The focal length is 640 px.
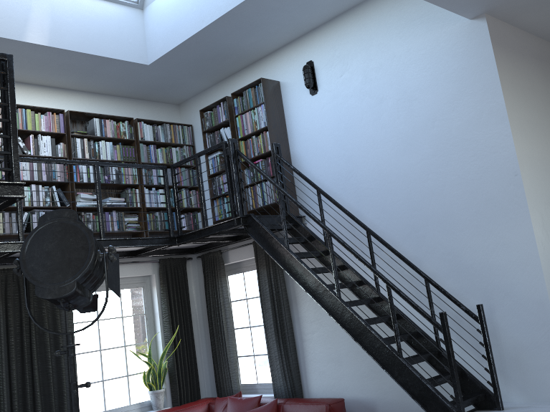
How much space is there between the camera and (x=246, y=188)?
7.42 meters

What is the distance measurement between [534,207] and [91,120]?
5.09m

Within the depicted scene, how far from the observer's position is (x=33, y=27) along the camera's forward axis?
6.46m

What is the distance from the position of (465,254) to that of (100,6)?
15.6ft

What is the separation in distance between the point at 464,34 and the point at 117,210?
4.46m

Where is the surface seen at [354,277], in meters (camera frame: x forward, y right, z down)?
(6.19, 0.77, 0.69)

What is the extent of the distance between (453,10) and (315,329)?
3.59 meters

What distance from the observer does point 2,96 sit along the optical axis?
4.01 meters

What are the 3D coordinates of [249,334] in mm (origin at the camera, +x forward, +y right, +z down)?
(7963, -317, 1584)

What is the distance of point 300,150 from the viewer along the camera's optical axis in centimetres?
714

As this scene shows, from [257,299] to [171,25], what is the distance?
3404mm

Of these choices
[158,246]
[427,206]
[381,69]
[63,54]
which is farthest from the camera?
[158,246]

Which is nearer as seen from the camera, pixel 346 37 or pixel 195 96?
pixel 346 37

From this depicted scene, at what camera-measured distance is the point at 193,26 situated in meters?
6.72

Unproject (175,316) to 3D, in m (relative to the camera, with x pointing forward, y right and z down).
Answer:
(8.01, -1.24, 1.37)

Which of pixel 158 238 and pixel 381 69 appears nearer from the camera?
pixel 381 69

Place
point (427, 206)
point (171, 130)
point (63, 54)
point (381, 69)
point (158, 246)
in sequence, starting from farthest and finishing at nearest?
point (171, 130), point (158, 246), point (63, 54), point (381, 69), point (427, 206)

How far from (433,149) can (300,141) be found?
1744 mm

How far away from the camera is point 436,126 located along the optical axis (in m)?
5.85

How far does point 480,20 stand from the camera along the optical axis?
5516 mm

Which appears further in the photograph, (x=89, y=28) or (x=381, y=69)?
(x=89, y=28)

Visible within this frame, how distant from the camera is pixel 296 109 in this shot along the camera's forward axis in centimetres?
718

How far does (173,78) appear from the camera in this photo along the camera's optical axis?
310 inches
